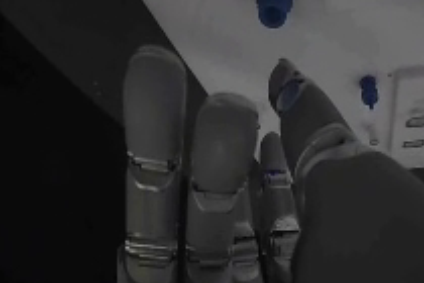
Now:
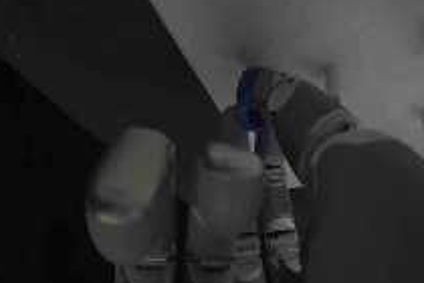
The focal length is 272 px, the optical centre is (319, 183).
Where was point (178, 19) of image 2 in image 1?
[209, 83]
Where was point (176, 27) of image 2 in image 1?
[208, 87]
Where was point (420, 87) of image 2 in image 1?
[361, 112]
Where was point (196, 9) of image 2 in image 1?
[219, 78]
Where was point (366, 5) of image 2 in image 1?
[312, 72]
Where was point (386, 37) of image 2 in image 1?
[329, 86]
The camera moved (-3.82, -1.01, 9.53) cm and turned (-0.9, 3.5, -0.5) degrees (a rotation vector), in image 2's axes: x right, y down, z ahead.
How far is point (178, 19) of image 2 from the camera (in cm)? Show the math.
Match in image 1: (209, 83)
Lens distortion: too large to triangulate
Depth ≈ 10.7 cm
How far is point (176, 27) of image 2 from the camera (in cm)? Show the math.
Match in image 1: (208, 87)
Lens distortion: too large to triangulate
Depth ≈ 11.1 cm
